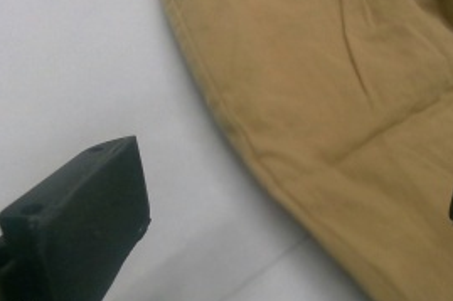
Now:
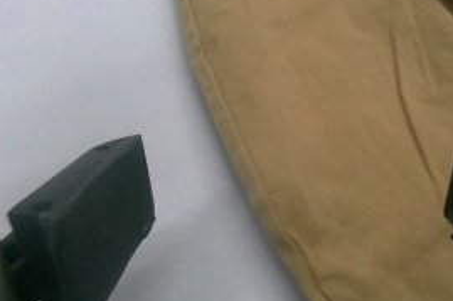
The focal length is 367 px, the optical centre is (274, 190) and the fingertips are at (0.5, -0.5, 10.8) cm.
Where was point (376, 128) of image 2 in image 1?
[321, 59]
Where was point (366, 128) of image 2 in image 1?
[313, 59]
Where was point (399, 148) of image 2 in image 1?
[341, 73]
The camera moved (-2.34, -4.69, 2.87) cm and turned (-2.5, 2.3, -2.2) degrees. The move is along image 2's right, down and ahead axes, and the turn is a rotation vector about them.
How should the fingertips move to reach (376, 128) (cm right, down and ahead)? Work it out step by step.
In image 1: (321, 59)
Lens distortion: small
With the camera's turn undone = (321, 59) rotated by (2.5, -2.3, 2.2) degrees = (312, 43)
Disparity in y = 43 − 128 = -85 px
Pixels from centre = 43 − 190 = -147 px
Depth = (focal length × move down − pixels from centre × move ahead) ÷ disparity = (367 × (-4.69) − (-147) × 2.87) ÷ (-85) = (-1721.23 − (-421.89)) ÷ (-85) = -1299.34 ÷ (-85) = 15.3 cm
Right of the camera = (x − centre x) × depth ÷ focal length = (376 − 274) × 15.3 ÷ 367 = 4.3 cm
Down from the camera = (y − centre y) × depth ÷ focal length = (128 − 190) × 15.3 ÷ 367 = -2.6 cm
From the fingertips = (right, down, depth) − fingertips = (4.3, -2.6, 15.3) − (0.5, -0.5, 10.8) = (3.8, -2.1, 4.5) cm
Would closing now pinch that exact spot? no
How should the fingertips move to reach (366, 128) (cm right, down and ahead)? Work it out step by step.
In image 1: (313, 59)
Lens distortion: small
With the camera's turn undone = (313, 59) rotated by (2.5, -2.3, 2.2) degrees = (304, 43)
Disparity in y = 43 − 128 = -85 px
Pixels from centre = 43 − 190 = -147 px
Depth = (focal length × move down − pixels from centre × move ahead) ÷ disparity = (367 × (-4.69) − (-147) × 2.87) ÷ (-85) = (-1721.23 − (-421.89)) ÷ (-85) = -1299.34 ÷ (-85) = 15.3 cm
Right of the camera = (x − centre x) × depth ÷ focal length = (366 − 274) × 15.3 ÷ 367 = 3.8 cm
Down from the camera = (y − centre y) × depth ÷ focal length = (128 − 190) × 15.3 ÷ 367 = -2.6 cm
From the fingertips = (right, down, depth) − fingertips = (3.8, -2.6, 15.3) − (0.5, -0.5, 10.8) = (3.3, -2.1, 4.5) cm
Would closing now pinch that exact spot? no
